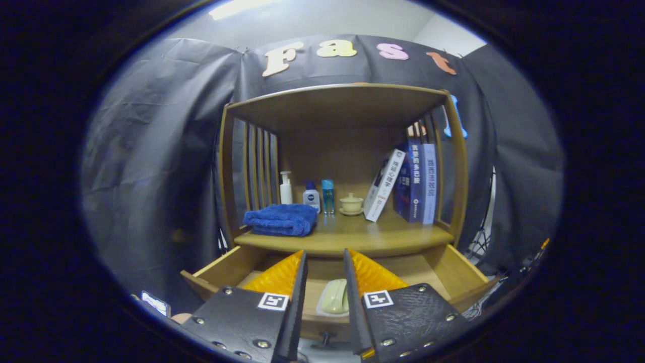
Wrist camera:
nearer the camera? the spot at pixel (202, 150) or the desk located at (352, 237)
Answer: The desk located at (352, 237).
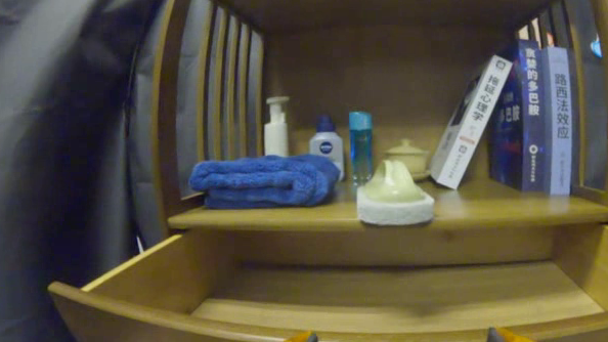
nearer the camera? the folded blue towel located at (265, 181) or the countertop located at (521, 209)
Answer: The countertop.
